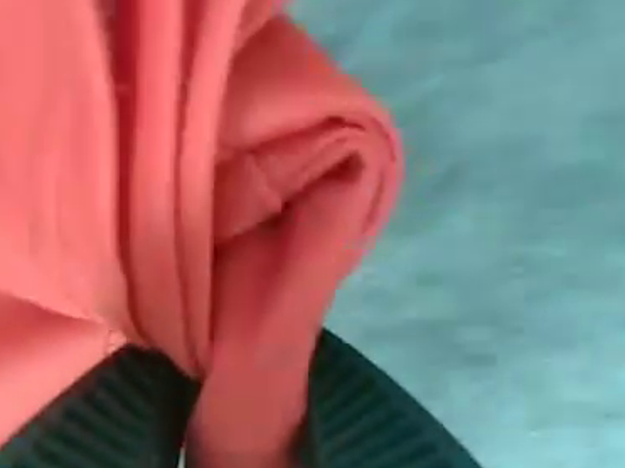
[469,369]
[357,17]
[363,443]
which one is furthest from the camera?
[469,369]

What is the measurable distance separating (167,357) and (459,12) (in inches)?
4.85

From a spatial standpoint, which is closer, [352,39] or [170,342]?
[170,342]

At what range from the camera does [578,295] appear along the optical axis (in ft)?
0.759

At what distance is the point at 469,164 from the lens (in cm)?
21.3

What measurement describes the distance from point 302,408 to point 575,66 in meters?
0.133

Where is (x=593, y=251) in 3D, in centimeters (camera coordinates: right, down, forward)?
(8.1, 0.5, 22.5)

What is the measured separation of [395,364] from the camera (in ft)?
0.788

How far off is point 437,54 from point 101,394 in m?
0.132

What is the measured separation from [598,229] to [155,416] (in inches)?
6.22

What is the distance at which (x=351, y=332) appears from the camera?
0.235 metres

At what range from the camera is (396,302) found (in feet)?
0.758

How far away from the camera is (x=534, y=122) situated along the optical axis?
0.684ft

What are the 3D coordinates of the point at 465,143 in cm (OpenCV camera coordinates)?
(4.2, -2.5, 21.0)

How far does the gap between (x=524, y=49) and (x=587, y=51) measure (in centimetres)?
1.6

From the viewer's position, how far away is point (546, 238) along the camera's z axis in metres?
0.223

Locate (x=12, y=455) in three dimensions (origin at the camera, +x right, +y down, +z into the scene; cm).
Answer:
(-3.6, 2.7, 9.2)

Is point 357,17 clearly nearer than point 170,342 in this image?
No

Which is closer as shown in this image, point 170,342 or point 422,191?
point 170,342

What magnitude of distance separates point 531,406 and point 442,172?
8.6 cm

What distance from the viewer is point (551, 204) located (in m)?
0.219

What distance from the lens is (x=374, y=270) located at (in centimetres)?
22.6

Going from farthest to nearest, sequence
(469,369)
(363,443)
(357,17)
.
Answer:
(469,369) → (357,17) → (363,443)
